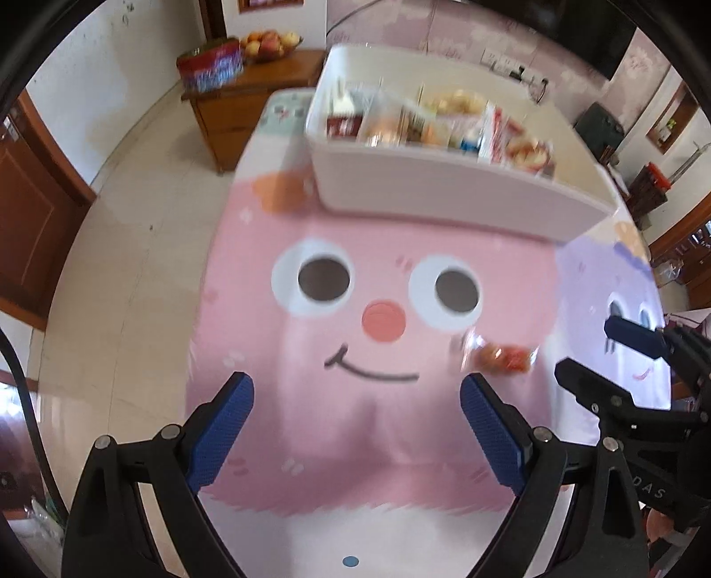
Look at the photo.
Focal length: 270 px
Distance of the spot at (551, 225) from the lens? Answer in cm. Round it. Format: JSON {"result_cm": 21}
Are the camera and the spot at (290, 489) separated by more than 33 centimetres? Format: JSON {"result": false}
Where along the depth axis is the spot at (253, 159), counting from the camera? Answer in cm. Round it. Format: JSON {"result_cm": 26}
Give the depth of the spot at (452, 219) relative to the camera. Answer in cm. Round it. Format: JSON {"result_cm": 23}
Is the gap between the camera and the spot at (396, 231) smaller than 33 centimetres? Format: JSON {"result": true}
